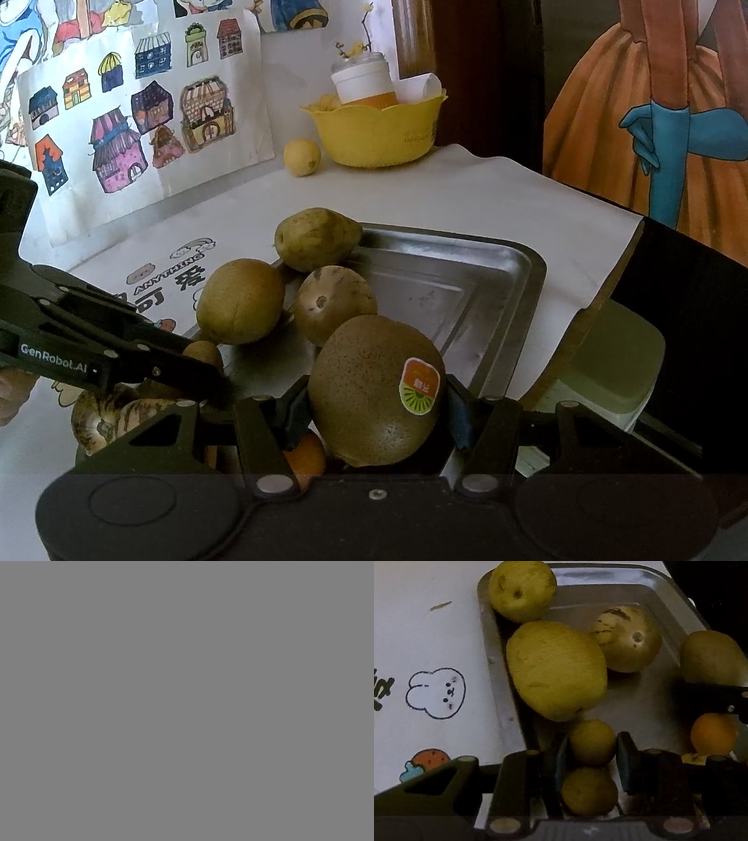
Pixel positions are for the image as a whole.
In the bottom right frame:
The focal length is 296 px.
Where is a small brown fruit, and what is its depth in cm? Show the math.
Position in the image: (592, 743)
Opposite edges: (592, 719), (592, 766)
Apparent size = 766 - 719 = 47 px
Actual size: about 2.4 cm
Distance from the camera = focal length * actual size / apparent size = 296 * 2.4 / 47 = 15.1 cm
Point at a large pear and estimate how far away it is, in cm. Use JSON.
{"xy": [555, 668], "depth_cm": 15.1}
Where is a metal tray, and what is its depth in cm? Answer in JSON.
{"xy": [620, 584], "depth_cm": 30.2}
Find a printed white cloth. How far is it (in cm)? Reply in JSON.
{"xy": [389, 615], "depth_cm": 19.2}
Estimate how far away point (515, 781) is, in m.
0.08
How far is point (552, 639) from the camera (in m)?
0.16
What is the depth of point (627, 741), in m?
0.13
